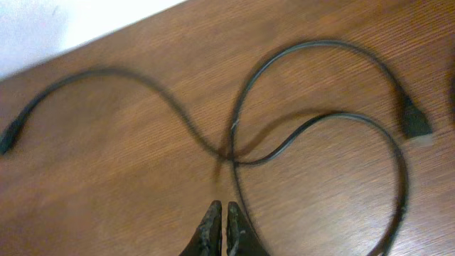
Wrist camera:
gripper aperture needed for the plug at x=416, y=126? Best guess: 2.6 cm.
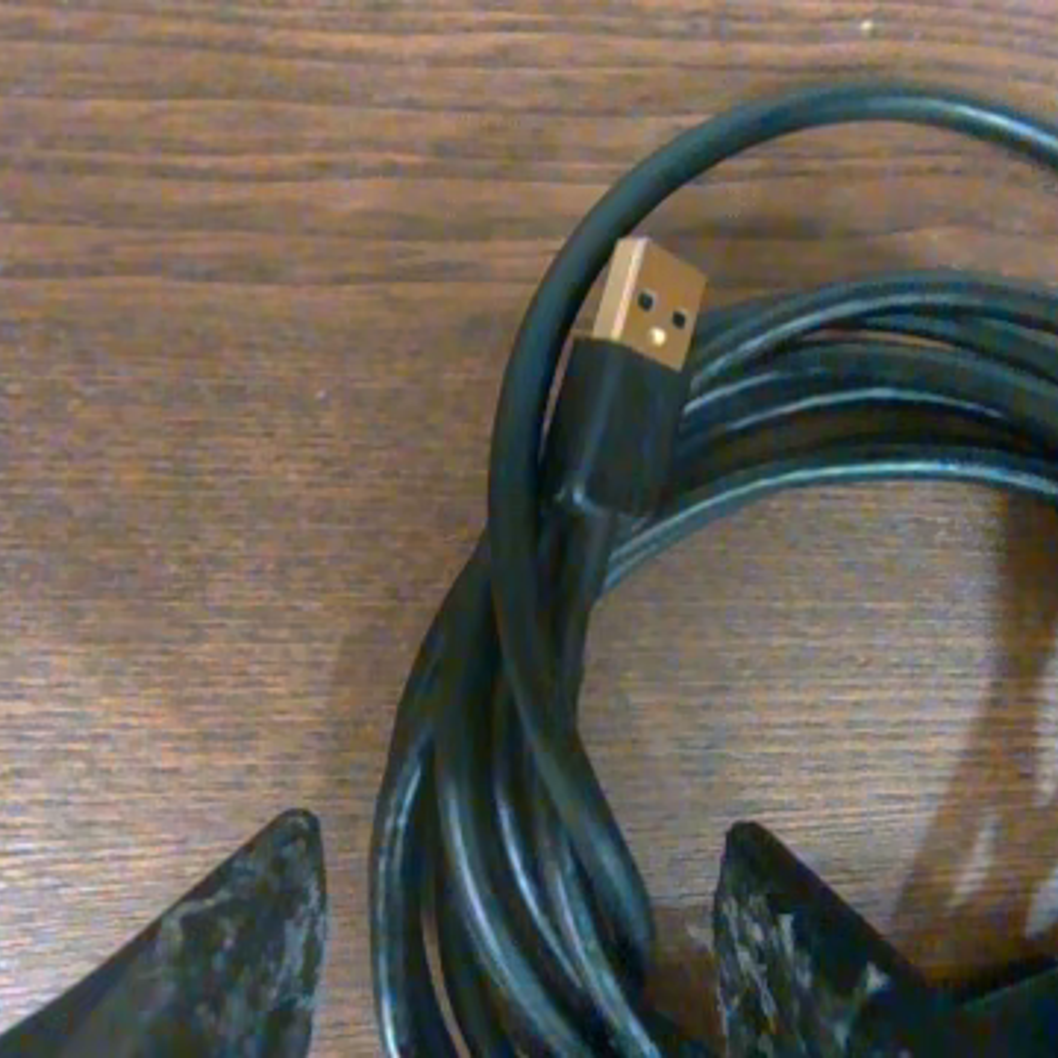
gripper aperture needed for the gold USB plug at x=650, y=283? Best guess: 1.2 cm.
